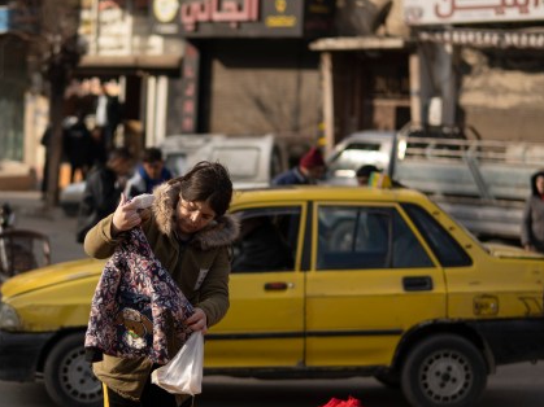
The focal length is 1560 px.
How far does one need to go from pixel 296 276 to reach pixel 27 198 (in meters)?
24.2

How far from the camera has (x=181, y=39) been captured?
3694 cm

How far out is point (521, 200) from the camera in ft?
74.2

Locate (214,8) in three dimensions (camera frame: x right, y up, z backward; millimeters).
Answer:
(-1271, 4325, -34768)

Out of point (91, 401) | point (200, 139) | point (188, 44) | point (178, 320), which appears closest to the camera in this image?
point (178, 320)

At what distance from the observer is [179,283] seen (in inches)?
259

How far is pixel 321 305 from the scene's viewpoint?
36.0 ft

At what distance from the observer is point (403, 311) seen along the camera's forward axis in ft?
36.5

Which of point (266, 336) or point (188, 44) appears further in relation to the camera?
point (188, 44)

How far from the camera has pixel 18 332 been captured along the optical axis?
1093 cm

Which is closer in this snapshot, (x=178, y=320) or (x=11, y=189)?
(x=178, y=320)

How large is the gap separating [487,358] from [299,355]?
55.3 inches

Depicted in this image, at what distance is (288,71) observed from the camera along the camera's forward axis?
3513cm

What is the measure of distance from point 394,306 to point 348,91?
23.0m

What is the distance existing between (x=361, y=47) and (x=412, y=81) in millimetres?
1318

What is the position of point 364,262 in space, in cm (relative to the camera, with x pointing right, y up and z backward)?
(66, -42, -1117)

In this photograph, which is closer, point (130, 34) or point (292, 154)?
point (292, 154)

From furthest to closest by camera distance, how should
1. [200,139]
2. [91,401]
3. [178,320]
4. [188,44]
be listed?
[188,44]
[200,139]
[91,401]
[178,320]

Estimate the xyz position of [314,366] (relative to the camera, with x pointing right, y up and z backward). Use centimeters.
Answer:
(30, -115, -1101)

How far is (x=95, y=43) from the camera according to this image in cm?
3864

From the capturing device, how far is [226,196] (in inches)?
248

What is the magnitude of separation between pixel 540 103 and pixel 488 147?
675cm

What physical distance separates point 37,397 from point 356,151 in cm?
1526
